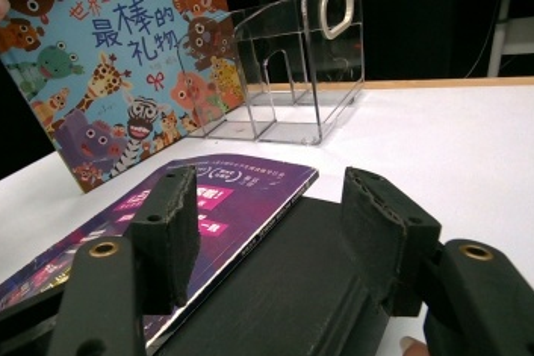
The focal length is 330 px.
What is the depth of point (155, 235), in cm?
7.4
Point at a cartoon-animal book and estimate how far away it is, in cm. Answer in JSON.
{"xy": [117, 102], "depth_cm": 37.8}
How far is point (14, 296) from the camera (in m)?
0.233
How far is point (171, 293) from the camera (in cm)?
7.9
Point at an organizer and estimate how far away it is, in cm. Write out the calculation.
Position in the image: (286, 41)
Edges: (185, 72), (363, 72)
Size in pixels = 363 - 185 = 178 px
Physical size ≈ 22.5 cm
Distance = focal length × physical size / size in pixels = 330 × 22.5 / 178 = 41.7 cm
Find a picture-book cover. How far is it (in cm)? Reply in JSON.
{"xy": [251, 187], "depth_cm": 22.3}
